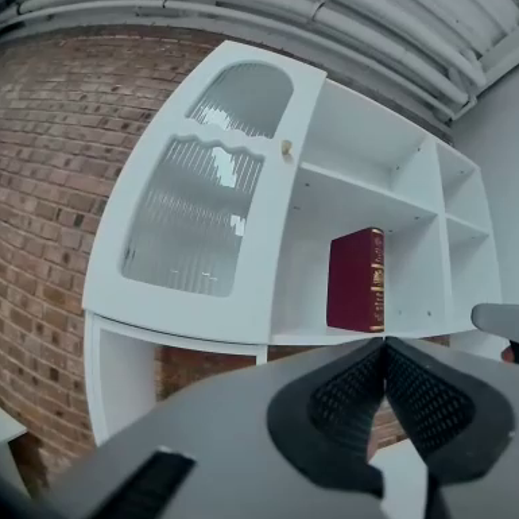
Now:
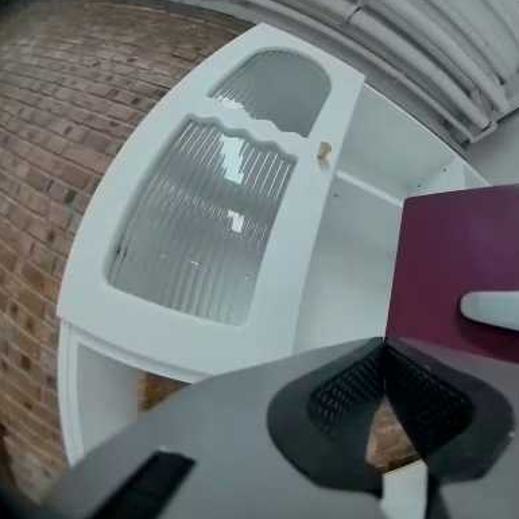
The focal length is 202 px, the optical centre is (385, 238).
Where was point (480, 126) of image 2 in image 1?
[460, 102]
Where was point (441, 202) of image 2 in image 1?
moved
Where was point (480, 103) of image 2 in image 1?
[458, 79]
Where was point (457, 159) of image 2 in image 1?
[430, 139]
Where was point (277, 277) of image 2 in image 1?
[254, 257]
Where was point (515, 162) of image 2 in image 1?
[498, 135]
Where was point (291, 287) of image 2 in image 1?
[266, 264]
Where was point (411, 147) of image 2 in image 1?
[383, 132]
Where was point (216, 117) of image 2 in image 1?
[194, 134]
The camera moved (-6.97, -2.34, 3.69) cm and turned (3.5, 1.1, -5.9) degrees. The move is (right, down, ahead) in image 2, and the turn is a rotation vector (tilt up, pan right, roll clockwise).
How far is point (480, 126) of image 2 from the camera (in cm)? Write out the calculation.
Same point in image 1: (460, 102)
Lens distortion: too large to triangulate
Estimated depth: about 110.3 cm
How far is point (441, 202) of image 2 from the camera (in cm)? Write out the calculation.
Same point in image 1: it moved, so can't triangulate
Estimated depth: about 22.7 cm
